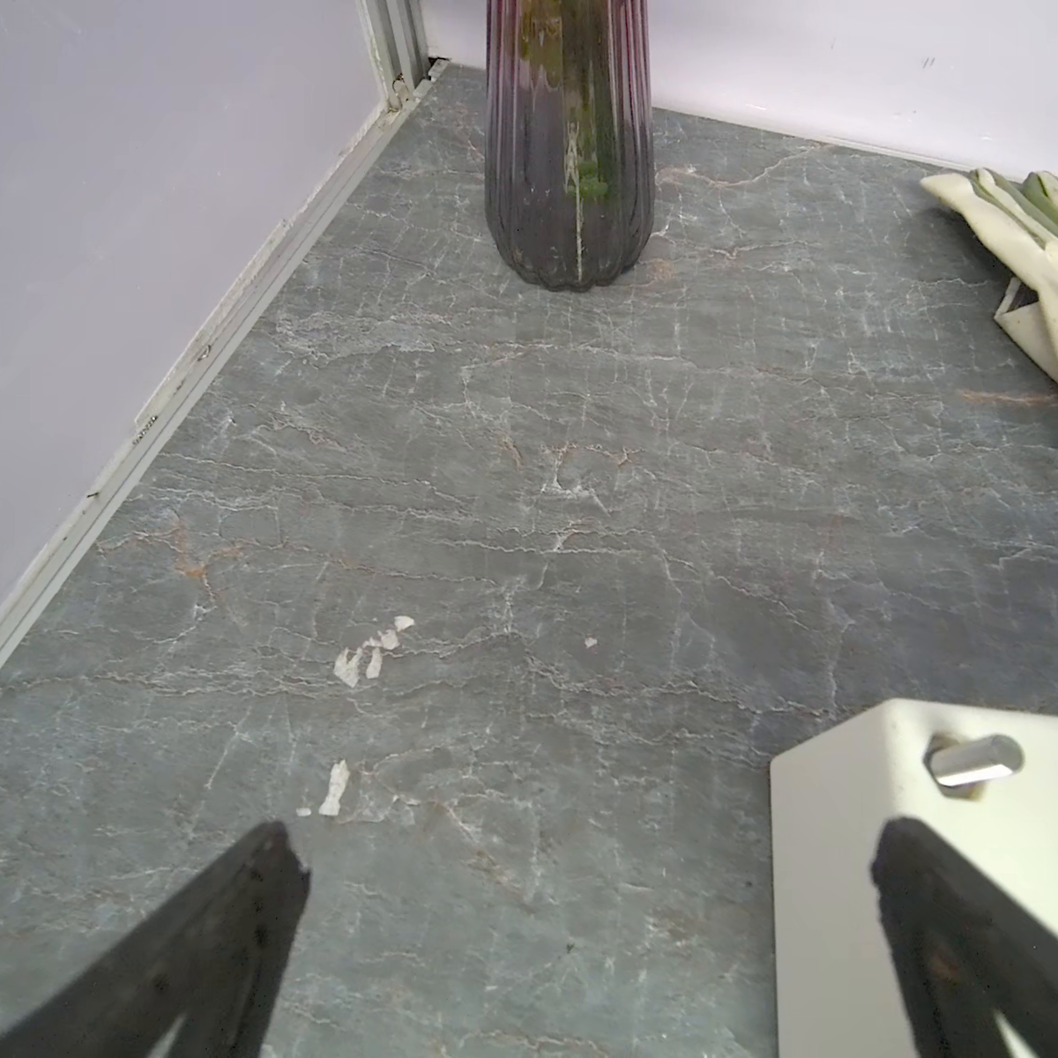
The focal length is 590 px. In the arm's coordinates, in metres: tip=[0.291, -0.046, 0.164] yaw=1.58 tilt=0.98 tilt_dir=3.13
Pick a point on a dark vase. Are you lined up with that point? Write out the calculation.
Dark vase: at (569, 130)
Where the gripper would land if lowered vertically: (561, 868)
Offset right in the image ~ 0.001 m
Offset up in the image ~ 0.314 m
Image right, in the arm's axes = (cos(yaw), sin(yaw)) = (cos(1.58), sin(1.58)) = (-0.009, 1.000)
Image up, in the arm's axes = (-sin(yaw), cos(yaw)) = (-1.000, -0.009)
Move = offset right * image right + offset up * image up = 0.001 * (-0.009, 1.000) + 0.314 * (-1.000, -0.009) = (-0.314, -0.002) m
Goal = tip + move = (0.291, -0.046) + (-0.314, -0.002) = (-0.023, -0.048) m
Distance to move = sqrt((-0.314)**2 + (-0.002)**2) = 0.314 m
Lined up (within 0.02 m)? 0.314 >= 0.02, so no
